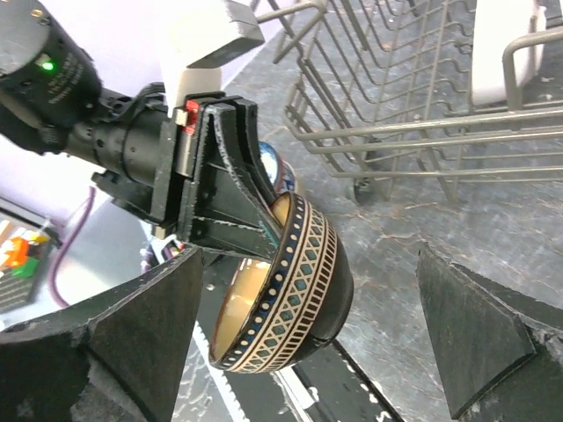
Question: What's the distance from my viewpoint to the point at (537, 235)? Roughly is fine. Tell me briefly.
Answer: About 312 mm.

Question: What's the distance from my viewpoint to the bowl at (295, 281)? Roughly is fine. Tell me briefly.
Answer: About 184 mm.

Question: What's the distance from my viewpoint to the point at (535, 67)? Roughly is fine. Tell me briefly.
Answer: About 310 mm.

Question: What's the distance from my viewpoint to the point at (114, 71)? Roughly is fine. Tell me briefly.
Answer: About 715 mm.

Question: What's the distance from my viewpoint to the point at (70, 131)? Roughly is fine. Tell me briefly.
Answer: About 270 mm.

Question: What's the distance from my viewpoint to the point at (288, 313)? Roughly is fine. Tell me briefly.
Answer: About 182 mm.

